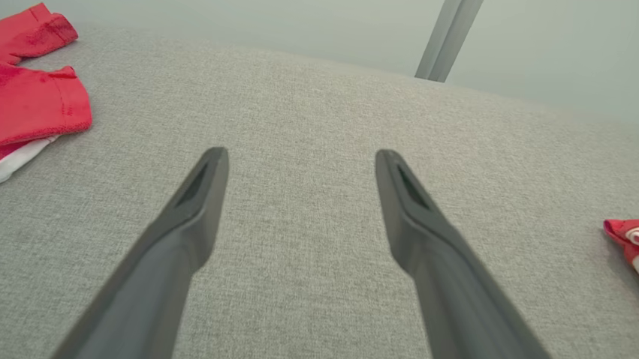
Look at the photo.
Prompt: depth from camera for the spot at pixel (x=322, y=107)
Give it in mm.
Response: ~346 millimeters

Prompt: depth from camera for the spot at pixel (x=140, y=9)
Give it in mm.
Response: ~676 millimeters

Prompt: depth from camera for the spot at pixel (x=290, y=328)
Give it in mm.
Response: ~193 millimeters

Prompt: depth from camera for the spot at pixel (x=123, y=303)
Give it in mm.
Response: ~62 millimeters

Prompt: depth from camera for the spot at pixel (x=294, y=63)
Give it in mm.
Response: ~422 millimeters

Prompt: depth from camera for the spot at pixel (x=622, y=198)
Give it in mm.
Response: ~342 millimeters

